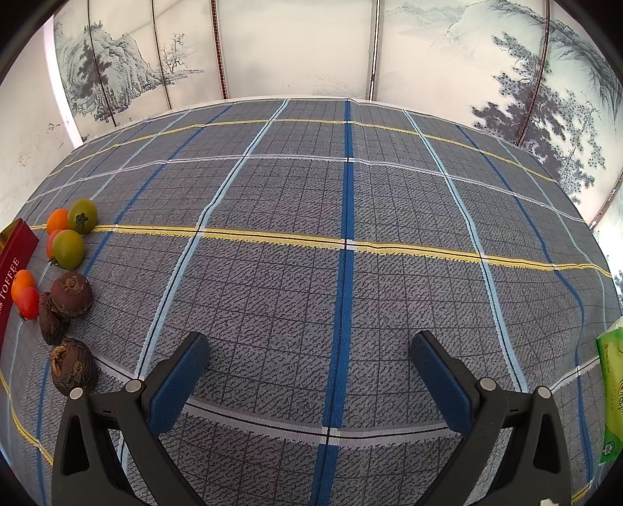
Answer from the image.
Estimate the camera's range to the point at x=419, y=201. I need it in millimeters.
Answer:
182 millimeters
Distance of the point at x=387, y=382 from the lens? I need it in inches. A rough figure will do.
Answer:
4 inches
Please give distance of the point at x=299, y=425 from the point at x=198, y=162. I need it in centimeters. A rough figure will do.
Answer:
26 centimeters
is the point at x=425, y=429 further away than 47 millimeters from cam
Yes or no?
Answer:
yes
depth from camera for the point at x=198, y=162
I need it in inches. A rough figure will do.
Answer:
9 inches
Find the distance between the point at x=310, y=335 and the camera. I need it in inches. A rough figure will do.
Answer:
5 inches
